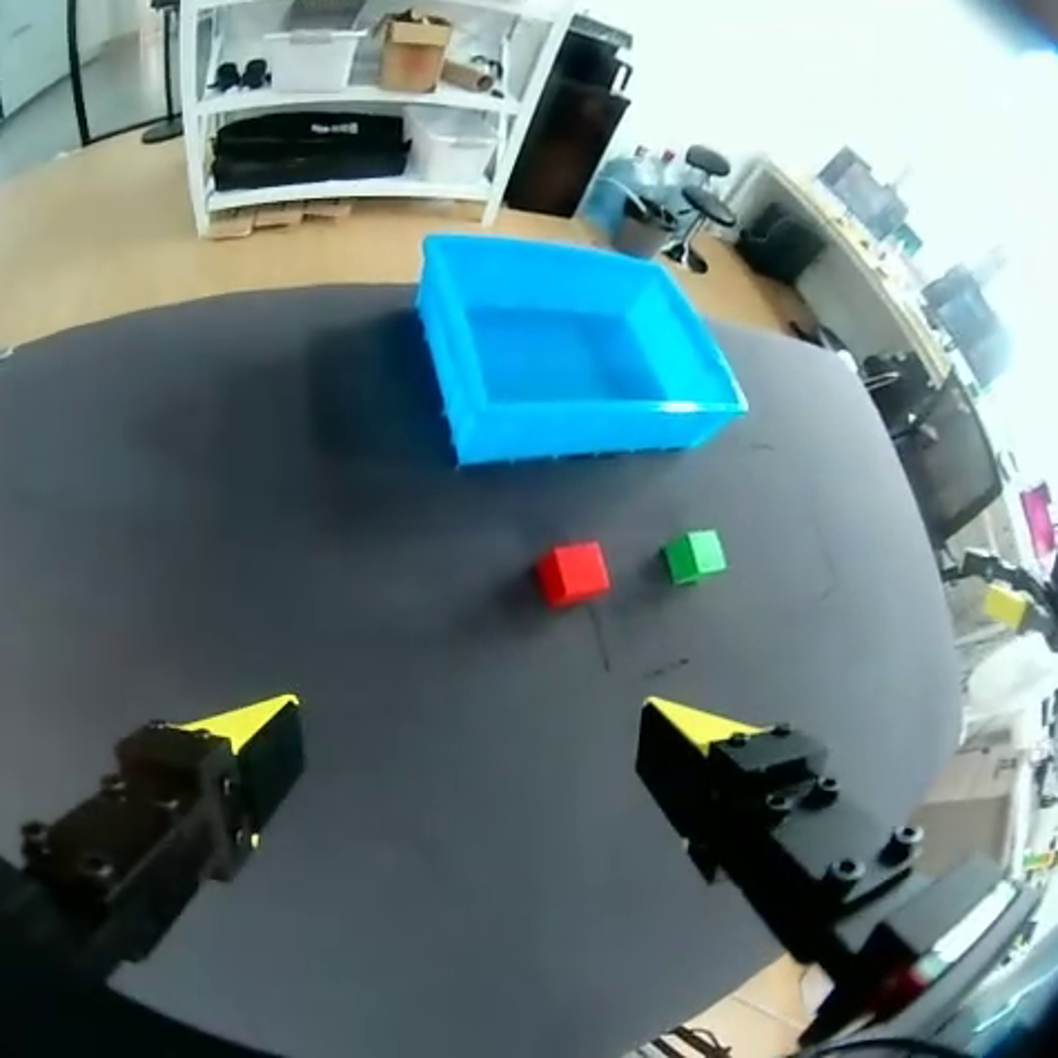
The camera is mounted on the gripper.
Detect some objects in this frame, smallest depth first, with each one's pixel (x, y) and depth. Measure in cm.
- red cube: [571, 573], 26.8 cm
- green cube: [693, 557], 29.6 cm
- blue plastic bin: [537, 348], 36.1 cm
- clear plastic storage box: [448, 145], 121.6 cm
- cardboard box: [288, 212], 128.9 cm
- white metal shelf: [404, 185], 133.9 cm
- black stool: [704, 208], 152.9 cm
- black office chair: [704, 208], 152.9 cm

